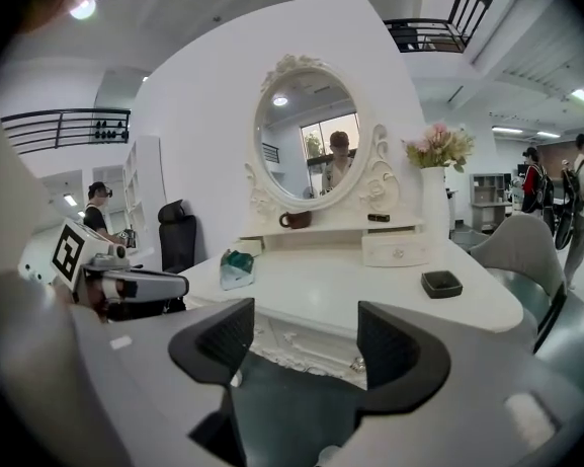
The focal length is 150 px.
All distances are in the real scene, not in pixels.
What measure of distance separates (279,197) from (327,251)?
314mm

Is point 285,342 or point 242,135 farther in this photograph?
point 242,135

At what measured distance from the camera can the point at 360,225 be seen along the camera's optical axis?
43.1 centimetres

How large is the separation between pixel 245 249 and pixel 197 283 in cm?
22.5

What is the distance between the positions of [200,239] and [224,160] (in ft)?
2.086

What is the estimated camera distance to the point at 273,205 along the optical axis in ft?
2.263

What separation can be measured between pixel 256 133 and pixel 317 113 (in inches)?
11.54

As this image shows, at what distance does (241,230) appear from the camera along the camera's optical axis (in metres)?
0.844

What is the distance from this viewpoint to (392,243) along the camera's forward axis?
31.9 centimetres

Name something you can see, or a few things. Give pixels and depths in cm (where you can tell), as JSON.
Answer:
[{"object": "oval mirror", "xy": [306, 135]}, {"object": "pouch", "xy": [237, 268], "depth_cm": 39.1}, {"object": "compact", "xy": [441, 284], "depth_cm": 19.7}]

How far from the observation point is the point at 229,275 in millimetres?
382

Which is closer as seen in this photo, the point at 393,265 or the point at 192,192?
the point at 393,265

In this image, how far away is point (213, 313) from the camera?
6.6 cm

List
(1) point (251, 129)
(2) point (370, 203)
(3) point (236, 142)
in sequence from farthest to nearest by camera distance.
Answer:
1. (3) point (236, 142)
2. (1) point (251, 129)
3. (2) point (370, 203)

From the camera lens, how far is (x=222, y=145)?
766 millimetres

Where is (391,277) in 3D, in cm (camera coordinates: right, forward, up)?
(22.0, 29.7, -10.0)

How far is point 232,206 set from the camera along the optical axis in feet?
2.730

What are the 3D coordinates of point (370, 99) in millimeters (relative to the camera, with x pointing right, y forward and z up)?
(278, 397, 482)
